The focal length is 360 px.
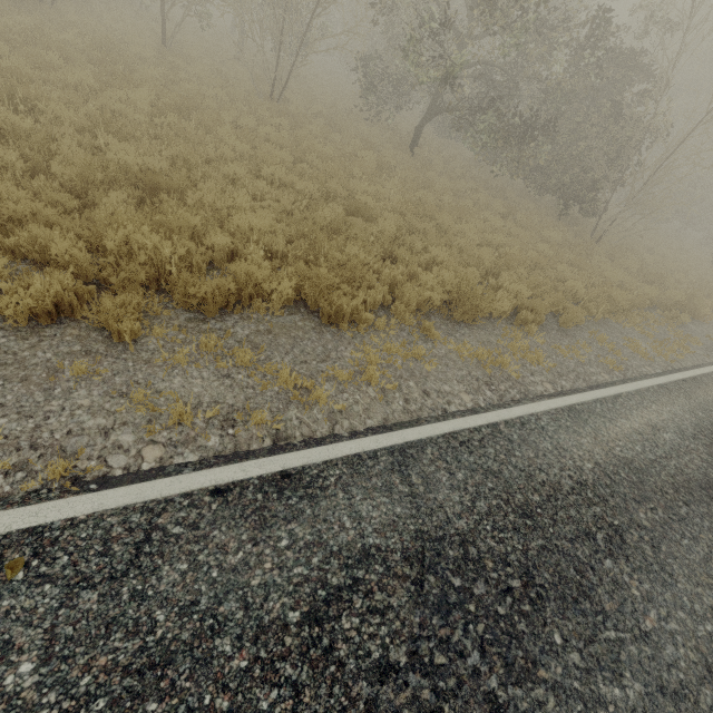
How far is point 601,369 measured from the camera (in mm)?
7406

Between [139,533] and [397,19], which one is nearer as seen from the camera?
[139,533]

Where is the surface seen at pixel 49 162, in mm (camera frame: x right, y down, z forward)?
(-4957, -3140, 5758)

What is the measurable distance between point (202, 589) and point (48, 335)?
3.06 m

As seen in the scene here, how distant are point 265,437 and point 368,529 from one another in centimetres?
134

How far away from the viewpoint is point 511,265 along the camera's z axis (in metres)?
9.47

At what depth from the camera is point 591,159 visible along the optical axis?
16.0 meters

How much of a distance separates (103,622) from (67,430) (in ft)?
5.42

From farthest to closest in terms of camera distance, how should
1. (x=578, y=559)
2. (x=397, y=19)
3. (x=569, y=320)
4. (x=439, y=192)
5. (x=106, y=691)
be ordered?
1. (x=397, y=19)
2. (x=439, y=192)
3. (x=569, y=320)
4. (x=578, y=559)
5. (x=106, y=691)

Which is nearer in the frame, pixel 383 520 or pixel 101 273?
pixel 383 520

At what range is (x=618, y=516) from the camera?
4.21 m

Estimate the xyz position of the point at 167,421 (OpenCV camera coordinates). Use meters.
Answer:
(-1.83, 0.63, 3.45)

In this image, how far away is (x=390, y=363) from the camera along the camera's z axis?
17.2ft

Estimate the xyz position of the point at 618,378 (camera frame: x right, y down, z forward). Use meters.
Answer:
(5.38, 0.45, 7.31)

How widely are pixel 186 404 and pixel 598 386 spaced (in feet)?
22.9

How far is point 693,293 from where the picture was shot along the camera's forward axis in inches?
534

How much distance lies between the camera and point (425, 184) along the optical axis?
12.9 m

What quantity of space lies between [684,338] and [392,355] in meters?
11.0

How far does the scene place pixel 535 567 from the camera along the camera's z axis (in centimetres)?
336

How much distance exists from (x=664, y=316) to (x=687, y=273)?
9.34 metres

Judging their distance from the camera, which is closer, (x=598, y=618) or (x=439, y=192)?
(x=598, y=618)

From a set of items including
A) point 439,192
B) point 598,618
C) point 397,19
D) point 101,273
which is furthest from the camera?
point 397,19

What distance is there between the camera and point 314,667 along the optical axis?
7.61 ft
